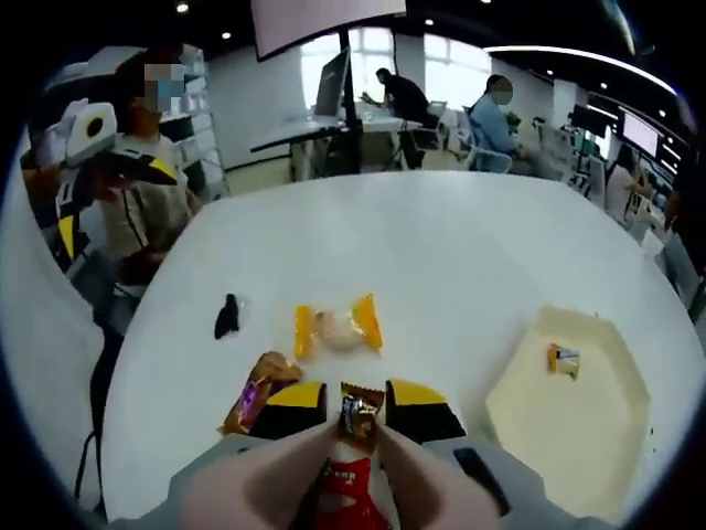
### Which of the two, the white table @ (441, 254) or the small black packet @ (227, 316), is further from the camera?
The white table.

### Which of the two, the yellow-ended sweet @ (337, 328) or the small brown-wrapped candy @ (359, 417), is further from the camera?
The yellow-ended sweet.

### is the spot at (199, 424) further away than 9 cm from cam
Yes.

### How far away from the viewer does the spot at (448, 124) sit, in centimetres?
350.3 cm.

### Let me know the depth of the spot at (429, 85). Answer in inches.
129.8 in.

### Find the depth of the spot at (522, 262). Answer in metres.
0.253 m.

